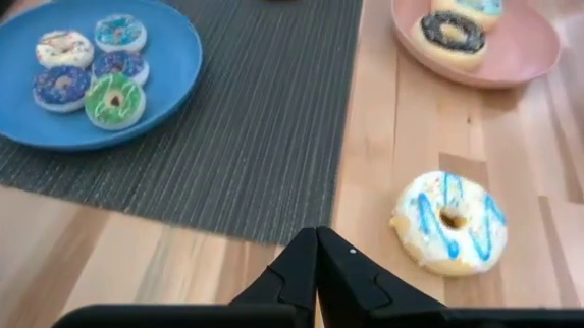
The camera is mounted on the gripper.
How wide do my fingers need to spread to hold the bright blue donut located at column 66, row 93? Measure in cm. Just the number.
5
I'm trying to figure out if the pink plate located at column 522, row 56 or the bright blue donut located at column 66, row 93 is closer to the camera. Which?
bright blue donut
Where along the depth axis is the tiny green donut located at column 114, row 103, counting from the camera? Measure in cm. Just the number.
27
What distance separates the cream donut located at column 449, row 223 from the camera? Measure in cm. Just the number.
25
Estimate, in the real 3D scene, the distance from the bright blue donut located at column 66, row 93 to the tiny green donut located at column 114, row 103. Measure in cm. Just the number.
5
